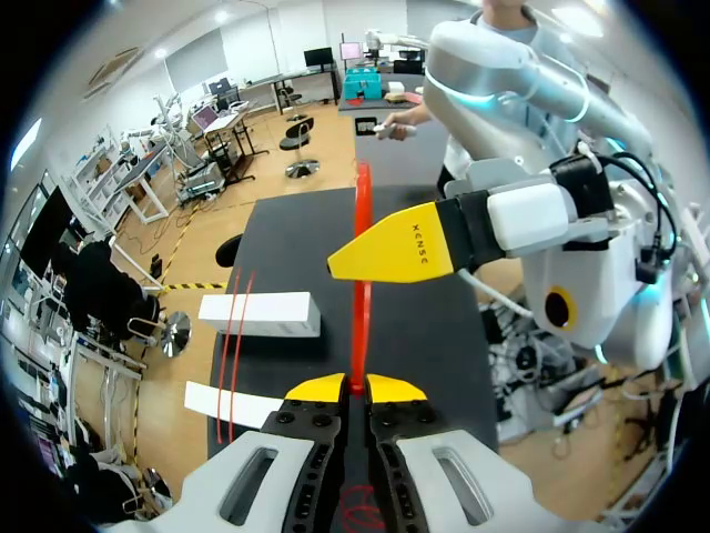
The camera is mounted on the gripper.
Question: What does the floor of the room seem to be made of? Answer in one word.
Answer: wood

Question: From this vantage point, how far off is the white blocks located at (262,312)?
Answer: 1.5 ft.

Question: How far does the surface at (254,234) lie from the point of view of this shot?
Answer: 2.4 ft.

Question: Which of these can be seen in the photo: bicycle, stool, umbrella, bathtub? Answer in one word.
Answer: stool

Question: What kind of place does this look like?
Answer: a robotics lab

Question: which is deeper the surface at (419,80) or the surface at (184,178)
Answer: The surface at (184,178).

